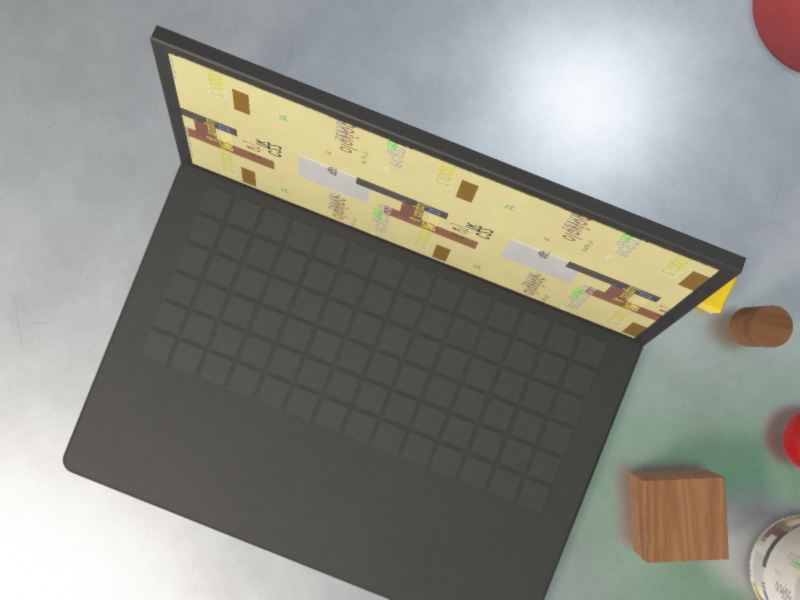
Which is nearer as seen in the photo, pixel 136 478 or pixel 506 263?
pixel 506 263

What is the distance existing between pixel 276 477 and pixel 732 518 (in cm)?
28.3

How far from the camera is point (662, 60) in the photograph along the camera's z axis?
855mm

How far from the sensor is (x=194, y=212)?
0.84 meters

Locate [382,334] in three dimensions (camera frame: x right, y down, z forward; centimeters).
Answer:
(-1.1, 2.1, 83.9)

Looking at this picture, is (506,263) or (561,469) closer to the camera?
(506,263)

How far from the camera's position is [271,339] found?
839 millimetres

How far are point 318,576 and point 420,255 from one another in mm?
209

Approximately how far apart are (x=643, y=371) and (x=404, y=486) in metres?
0.17

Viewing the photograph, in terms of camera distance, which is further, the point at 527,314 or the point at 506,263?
the point at 527,314

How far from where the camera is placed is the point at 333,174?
29.52 inches

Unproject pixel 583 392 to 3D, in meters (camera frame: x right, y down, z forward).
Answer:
(0.112, 0.057, 0.837)

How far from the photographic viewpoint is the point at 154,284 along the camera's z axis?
33.05 inches

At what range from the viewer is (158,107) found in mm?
854

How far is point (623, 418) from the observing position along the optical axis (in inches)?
33.43

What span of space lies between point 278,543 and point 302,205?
20.7 centimetres

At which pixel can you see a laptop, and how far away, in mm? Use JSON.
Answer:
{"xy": [373, 340], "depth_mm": 838}

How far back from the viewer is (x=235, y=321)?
83.8 cm

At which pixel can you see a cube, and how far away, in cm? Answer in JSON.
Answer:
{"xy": [679, 515], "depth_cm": 80.0}
